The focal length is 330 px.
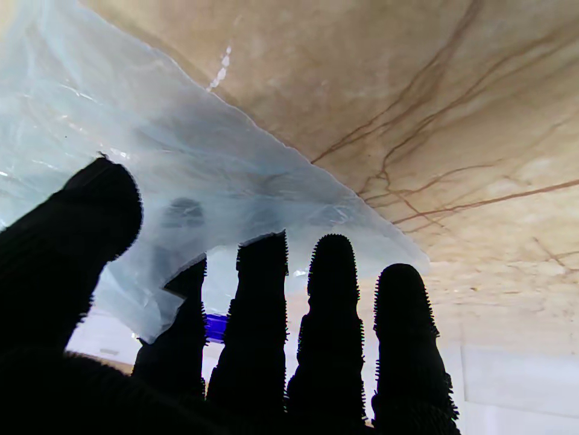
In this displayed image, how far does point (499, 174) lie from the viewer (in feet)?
0.38

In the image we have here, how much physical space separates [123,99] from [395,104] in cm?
8.2

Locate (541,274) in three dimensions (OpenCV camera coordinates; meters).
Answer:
(0.129, 0.030, 0.187)

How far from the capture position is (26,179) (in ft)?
0.51

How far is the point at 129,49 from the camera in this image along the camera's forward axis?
0.08 meters

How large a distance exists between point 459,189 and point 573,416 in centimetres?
41.1

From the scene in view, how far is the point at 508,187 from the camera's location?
121 millimetres

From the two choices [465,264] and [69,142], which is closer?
[69,142]

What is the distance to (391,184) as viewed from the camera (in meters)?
0.13

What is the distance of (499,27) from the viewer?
72mm

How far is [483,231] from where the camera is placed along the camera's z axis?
0.15m

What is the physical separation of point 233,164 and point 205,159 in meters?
0.01

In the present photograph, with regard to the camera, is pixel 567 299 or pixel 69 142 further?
pixel 567 299

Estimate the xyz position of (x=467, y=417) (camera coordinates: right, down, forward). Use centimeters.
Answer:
(21.9, 24.8, 42.9)

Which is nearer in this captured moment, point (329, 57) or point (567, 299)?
point (329, 57)

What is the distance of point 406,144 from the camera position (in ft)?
0.35

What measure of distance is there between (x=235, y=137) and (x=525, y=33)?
0.08m
